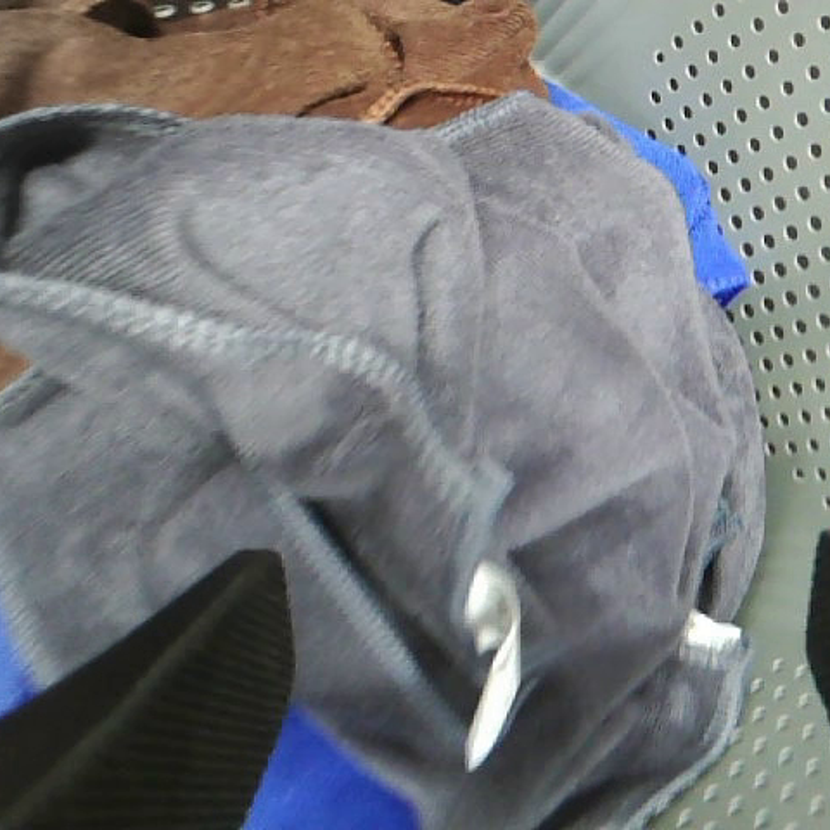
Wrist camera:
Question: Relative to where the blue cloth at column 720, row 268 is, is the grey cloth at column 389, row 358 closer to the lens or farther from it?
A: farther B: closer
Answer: B

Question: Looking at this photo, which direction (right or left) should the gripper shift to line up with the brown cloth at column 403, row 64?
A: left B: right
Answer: A

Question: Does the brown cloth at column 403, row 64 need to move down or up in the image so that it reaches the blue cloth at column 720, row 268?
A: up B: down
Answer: B

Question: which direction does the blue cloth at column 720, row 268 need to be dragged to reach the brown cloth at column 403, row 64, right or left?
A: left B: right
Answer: A

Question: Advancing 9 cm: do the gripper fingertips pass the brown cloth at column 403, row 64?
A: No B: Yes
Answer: A

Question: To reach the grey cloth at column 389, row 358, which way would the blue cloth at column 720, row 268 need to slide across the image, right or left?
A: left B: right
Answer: A

